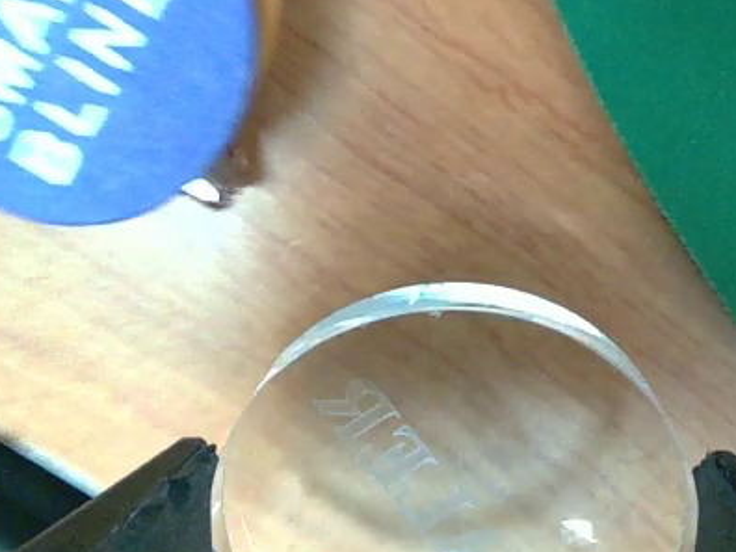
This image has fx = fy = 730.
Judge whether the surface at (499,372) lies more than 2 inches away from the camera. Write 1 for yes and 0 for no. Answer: 1
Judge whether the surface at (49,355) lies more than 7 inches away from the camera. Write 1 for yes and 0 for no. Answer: 0
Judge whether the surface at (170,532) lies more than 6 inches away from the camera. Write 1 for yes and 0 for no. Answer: 0
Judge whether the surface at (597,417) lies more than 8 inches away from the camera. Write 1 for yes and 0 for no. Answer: 0
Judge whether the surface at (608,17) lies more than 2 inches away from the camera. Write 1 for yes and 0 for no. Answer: 1
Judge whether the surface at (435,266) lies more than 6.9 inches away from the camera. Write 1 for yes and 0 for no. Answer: 0
